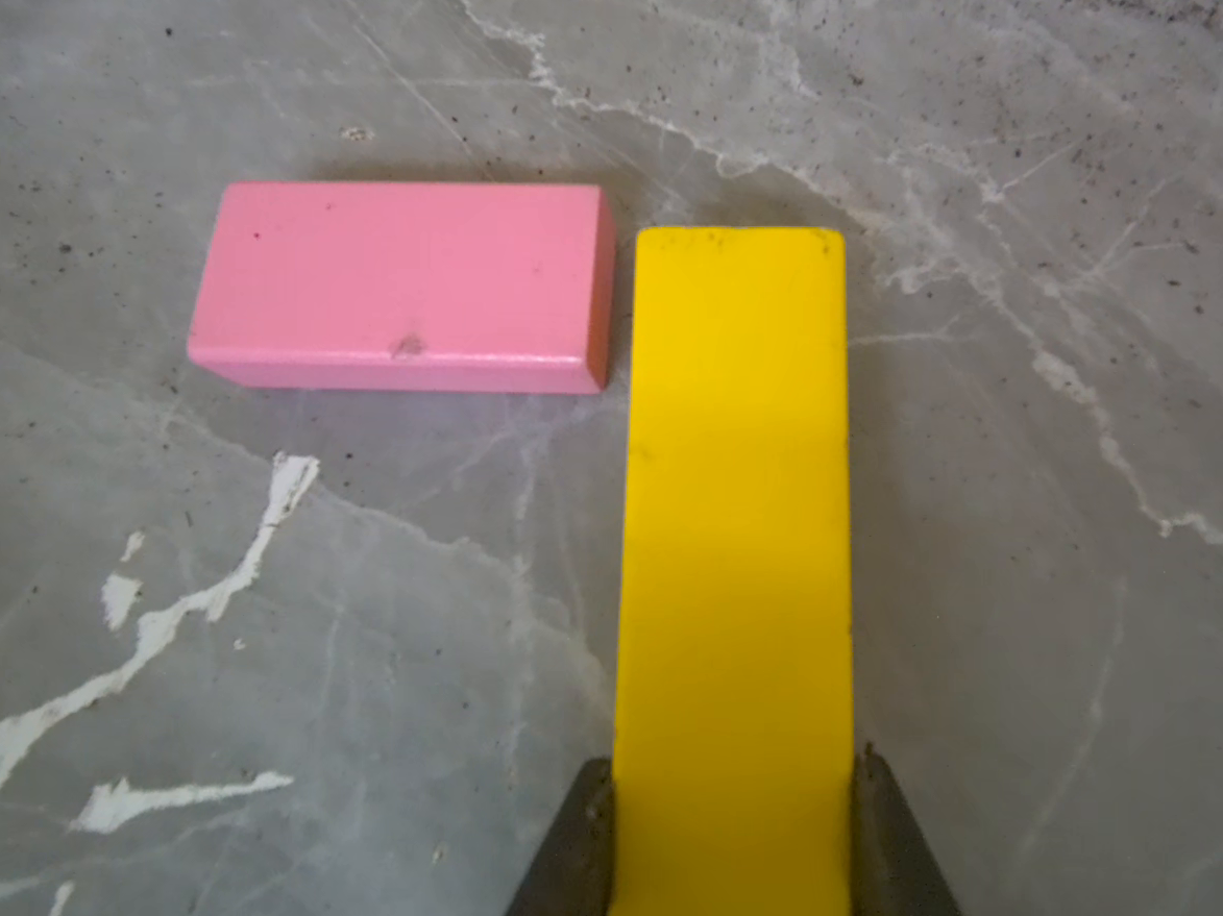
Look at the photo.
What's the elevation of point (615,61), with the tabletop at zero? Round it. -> 0.00 m
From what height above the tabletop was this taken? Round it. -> 0.11 m
